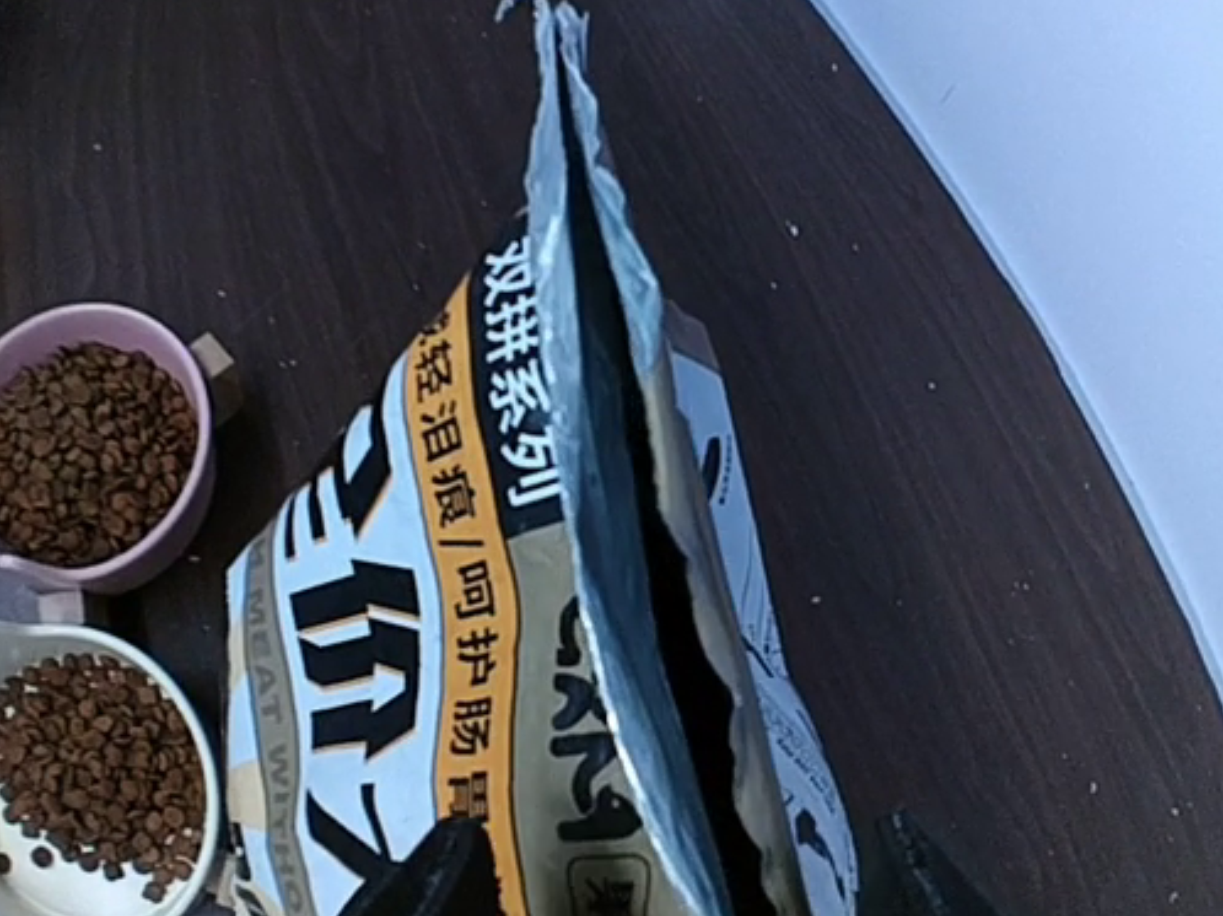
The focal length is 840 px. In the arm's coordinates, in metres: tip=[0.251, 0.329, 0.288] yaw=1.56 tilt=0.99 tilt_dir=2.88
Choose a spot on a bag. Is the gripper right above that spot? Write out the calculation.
Bag: pixel (502, 622)
Spot straight below the gripper: (635, 855)
Error right in the image ~ -0.018 m
Error up in the image ~ 0.039 m
Image right, in the arm's axes = (cos(yaw), sin(yaw)) = (cos(1.56), sin(1.56)) = (0.011, 1.000)
Image up, in the arm's axes = (-sin(yaw), cos(yaw)) = (-1.000, 0.011)
Move = error right * image right + error up * image up = -0.018 * (0.011, 1.000) + 0.039 * (-1.000, 0.011) = (-0.039, -0.018) m
Goal = tip + move = (0.251, 0.329) + (-0.039, -0.018) = (0.212, 0.311) m
Distance to move = sqrt((-0.039)**2 + (-0.018)**2) = 0.043 m
Lined up (within 0.02 m)? 0.043 >= 0.02, so no
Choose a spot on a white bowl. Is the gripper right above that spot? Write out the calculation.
White bowl: pixel (60, 907)
Spot straight below the gripper: (635, 855)
Error right in the image ~ -0.163 m
Error up in the image ~ -0.051 m
Image right, in the arm's axes = (cos(yaw), sin(yaw)) = (cos(1.56), sin(1.56)) = (0.011, 1.000)
Image up, in the arm's axes = (-sin(yaw), cos(yaw)) = (-1.000, 0.011)
Move = error right * image right + error up * image up = -0.163 * (0.011, 1.000) + (-0.051) * (-1.000, 0.011) = (0.049, -0.164) m
Goal = tip + move = (0.251, 0.329) + (0.049, -0.164) = (0.300, 0.165) m
Distance to move = sqrt(0.049**2 + (-0.164)**2) = 0.171 m
Lined up (within 0.02 m)? 0.171 >= 0.02, so no
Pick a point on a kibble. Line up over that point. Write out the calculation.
Kibble: pixel (89, 438)
Spot straight below the gripper: (635, 855)
Error right in the image ~ -0.175 m
Error up in the image ~ 0.137 m
Image right, in the arm's axes = (cos(yaw), sin(yaw)) = (cos(1.56), sin(1.56)) = (0.011, 1.000)
Image up, in the arm's axes = (-sin(yaw), cos(yaw)) = (-1.000, 0.011)
Move = error right * image right + error up * image up = -0.175 * (0.011, 1.000) + 0.137 * (-1.000, 0.011) = (-0.139, -0.173) m
Goal = tip + move = (0.251, 0.329) + (-0.139, -0.173) = (0.112, 0.156) m
Distance to move = sqrt((-0.139)**2 + (-0.173)**2) = 0.222 m
Lined up to begin with (within 0.02 m)? 0.222 >= 0.02, so no
